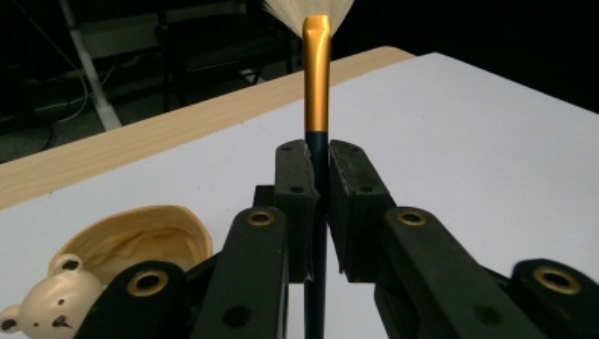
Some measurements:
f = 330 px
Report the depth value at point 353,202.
3.1 inches
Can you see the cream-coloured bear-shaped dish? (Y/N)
Y
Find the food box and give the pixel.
There isn't a food box in this view.
